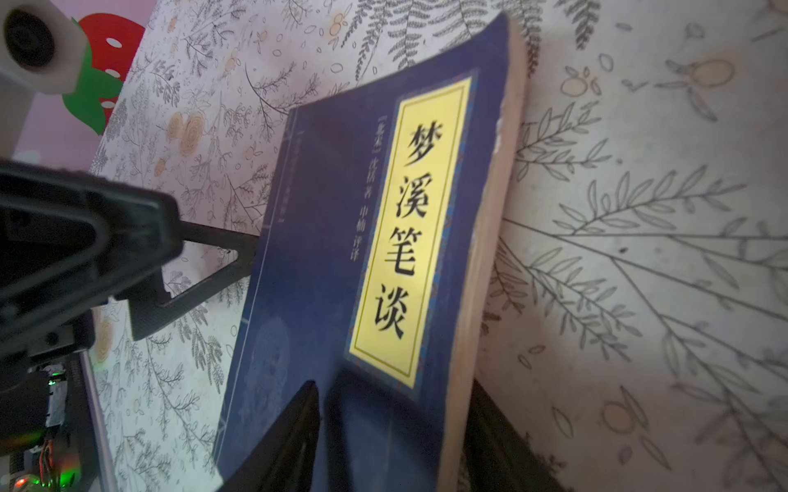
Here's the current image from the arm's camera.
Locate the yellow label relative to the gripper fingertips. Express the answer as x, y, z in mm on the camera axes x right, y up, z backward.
[0, 21, 4]
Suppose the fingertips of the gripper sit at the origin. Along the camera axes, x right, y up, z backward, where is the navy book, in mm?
[-9, 24, -5]
